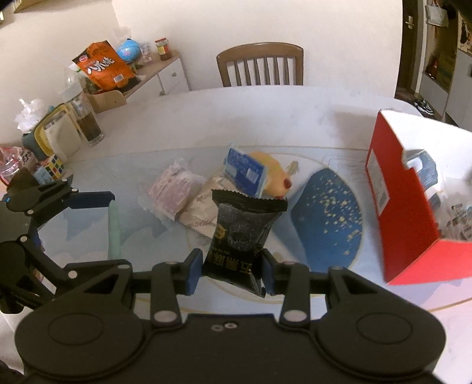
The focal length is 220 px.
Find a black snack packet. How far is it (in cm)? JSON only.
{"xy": [242, 233], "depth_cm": 13.3}
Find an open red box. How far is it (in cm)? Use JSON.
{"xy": [404, 206], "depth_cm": 18.1}
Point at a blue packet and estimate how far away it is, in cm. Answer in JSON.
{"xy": [244, 168], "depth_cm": 28.1}
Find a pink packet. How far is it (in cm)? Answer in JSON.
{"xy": [174, 192], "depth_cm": 29.3}
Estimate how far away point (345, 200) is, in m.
0.286
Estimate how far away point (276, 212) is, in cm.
13.4
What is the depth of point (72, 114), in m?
0.478
